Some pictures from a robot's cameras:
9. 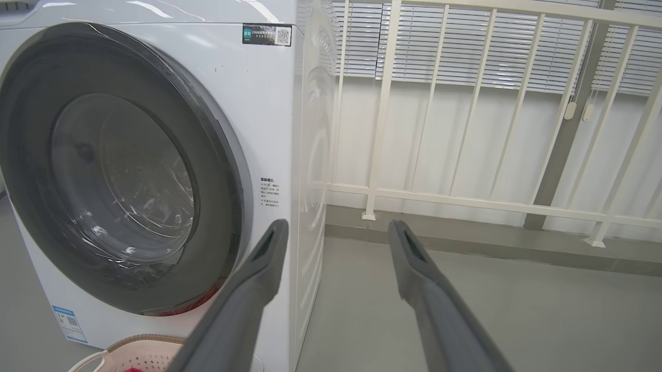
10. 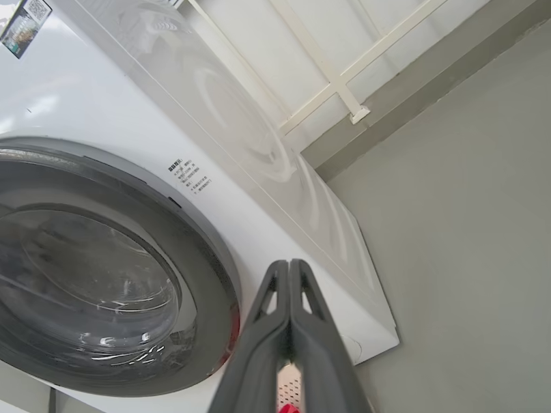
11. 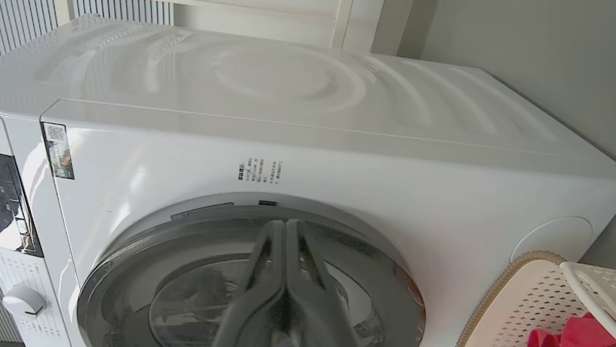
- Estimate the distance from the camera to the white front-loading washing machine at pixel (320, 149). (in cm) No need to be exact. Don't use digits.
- Forty centimetres.
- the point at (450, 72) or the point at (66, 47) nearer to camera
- The point at (66, 47).
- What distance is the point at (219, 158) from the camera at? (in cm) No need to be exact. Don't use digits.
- Forty centimetres.
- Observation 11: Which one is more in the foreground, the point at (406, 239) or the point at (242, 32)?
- The point at (406, 239).
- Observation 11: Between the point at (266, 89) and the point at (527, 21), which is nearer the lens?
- The point at (266, 89).
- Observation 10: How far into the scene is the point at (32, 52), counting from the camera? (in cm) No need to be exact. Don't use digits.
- Thirty-four centimetres.
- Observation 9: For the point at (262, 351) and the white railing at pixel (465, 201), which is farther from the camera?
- The white railing at pixel (465, 201).
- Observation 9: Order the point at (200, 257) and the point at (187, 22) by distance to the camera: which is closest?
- The point at (187, 22).
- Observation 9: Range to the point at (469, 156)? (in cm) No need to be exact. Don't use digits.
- One hundred twenty-five centimetres.
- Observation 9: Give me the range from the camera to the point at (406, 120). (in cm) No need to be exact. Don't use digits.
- One hundred twenty-four centimetres.
